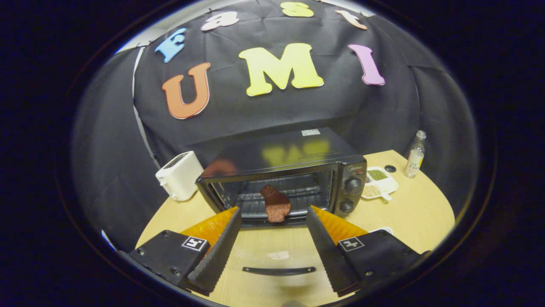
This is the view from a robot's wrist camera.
Is the food small enough across to fit a 4.5 inches opening? Return a boolean. Answer: true
Work out whether the food or the dark cap is the more distant one. Answer: the dark cap
